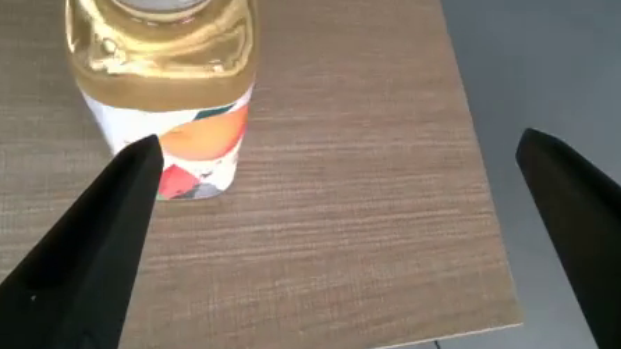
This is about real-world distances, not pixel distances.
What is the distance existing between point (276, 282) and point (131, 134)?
13.1cm

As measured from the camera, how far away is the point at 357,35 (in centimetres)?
32.5

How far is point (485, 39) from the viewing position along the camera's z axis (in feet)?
4.491

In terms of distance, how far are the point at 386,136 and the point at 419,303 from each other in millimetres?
109

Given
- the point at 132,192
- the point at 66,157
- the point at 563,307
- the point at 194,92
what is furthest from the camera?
the point at 563,307

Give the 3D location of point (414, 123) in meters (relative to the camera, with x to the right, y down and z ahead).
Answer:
(0.072, -0.036, 0.314)

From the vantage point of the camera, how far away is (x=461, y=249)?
11.54 inches

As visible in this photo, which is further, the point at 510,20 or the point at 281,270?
the point at 510,20

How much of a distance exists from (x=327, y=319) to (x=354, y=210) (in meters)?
0.068

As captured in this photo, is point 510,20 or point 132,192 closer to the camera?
point 132,192

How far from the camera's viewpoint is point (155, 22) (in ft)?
0.442

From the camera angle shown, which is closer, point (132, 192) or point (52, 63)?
point (132, 192)

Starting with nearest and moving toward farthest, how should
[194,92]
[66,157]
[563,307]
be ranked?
[194,92]
[66,157]
[563,307]

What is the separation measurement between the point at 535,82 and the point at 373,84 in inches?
48.85

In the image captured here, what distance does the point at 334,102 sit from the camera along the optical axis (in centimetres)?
30.5

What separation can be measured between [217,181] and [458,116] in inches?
7.13

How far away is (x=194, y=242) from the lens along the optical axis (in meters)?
0.257

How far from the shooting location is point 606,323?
0.091 meters

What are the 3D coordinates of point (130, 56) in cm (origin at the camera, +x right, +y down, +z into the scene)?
(-5.6, -3.7, 13.8)

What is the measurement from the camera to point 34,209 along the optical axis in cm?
24.3

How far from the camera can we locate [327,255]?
0.273 meters

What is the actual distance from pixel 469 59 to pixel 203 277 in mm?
1265

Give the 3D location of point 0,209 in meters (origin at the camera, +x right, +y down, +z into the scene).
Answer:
(-0.166, 0.019, 0.239)
